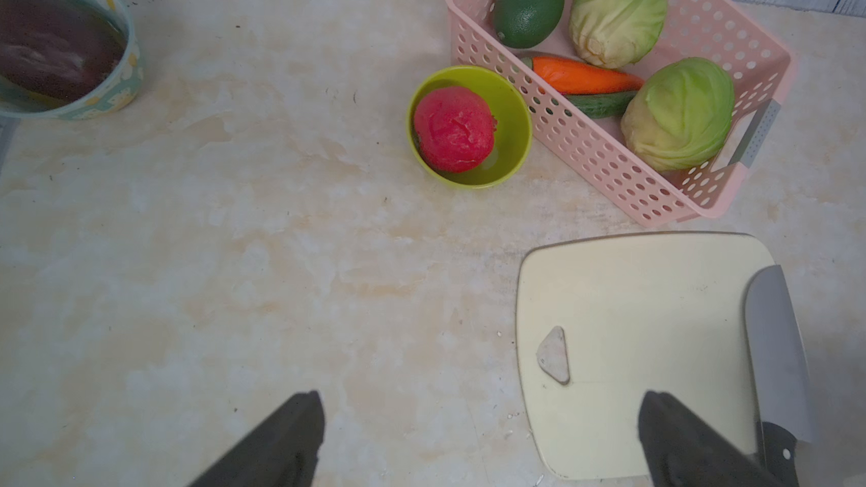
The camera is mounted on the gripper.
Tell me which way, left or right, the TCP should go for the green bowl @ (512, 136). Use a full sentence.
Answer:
Horizontally, the green bowl @ (512, 136) is offset from the gripper to the right.
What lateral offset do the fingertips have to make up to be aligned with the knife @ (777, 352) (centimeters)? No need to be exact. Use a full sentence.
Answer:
The left-right offset of the knife @ (777, 352) with respect to the end effector is 30 centimeters right.
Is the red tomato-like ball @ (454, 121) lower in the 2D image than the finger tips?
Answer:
No.
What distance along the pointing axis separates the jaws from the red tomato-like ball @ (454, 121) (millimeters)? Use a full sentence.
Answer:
The approach depth from the fingertips to the red tomato-like ball @ (454, 121) is about 213 millimeters.
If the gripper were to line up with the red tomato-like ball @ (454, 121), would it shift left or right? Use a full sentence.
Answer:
To bring the tool in line with the red tomato-like ball @ (454, 121), nudge it left.
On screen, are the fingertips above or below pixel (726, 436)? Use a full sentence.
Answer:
In the photo, the fingertips are above pixel (726, 436).
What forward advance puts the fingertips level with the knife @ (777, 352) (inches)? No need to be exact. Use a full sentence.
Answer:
Along the tool axis, the knife @ (777, 352) sits beyond the tool tip by 7 inches.
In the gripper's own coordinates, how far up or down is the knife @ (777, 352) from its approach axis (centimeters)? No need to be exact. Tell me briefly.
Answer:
It's 18 centimeters down.
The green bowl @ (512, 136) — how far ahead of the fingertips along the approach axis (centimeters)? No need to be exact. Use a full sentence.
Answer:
In the gripper's forward direction, the gap from the tips to the green bowl @ (512, 136) measures 25 centimeters.
